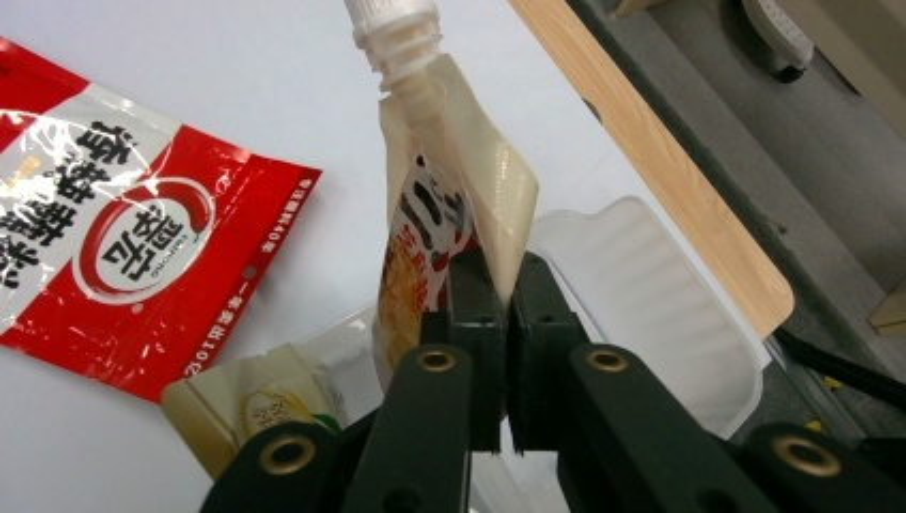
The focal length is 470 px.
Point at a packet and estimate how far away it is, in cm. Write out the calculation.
Pixel: (148, 212)
Edge pixels: (52, 363), (157, 114)
Size in the image = sqrt((157 - 52)^2 + (363 - 114)^2) = 270 px
Real size ≈ 15.8 cm
Distance from the camera = focal length * real size / size in the image = 470 * 15.8 / 270 = 27.5 cm
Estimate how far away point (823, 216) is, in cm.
135.3
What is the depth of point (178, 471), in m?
0.231
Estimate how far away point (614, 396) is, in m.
0.063
